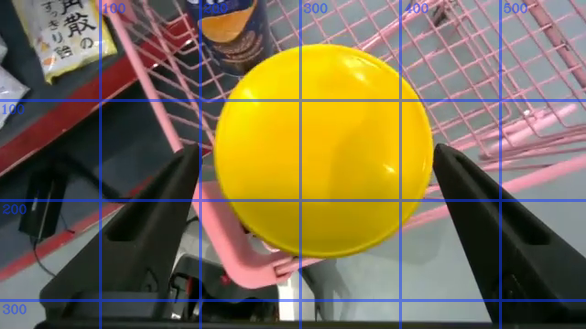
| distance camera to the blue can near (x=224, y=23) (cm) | 23.9 |
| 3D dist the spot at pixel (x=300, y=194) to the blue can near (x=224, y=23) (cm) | 19.3 |
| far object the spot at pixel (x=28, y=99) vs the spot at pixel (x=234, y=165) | spot at pixel (x=28, y=99) |
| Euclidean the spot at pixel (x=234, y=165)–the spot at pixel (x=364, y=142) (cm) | 4.6 |
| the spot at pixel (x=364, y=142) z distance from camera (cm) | 10.4 |
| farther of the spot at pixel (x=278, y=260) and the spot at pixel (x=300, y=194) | spot at pixel (x=278, y=260) |
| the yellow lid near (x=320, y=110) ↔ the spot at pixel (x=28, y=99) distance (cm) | 62.2 |
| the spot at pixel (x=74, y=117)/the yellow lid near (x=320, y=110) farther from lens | spot at pixel (x=74, y=117) |
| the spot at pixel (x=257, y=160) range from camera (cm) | 10.6 |
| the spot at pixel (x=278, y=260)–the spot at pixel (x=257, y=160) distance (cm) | 11.2 |
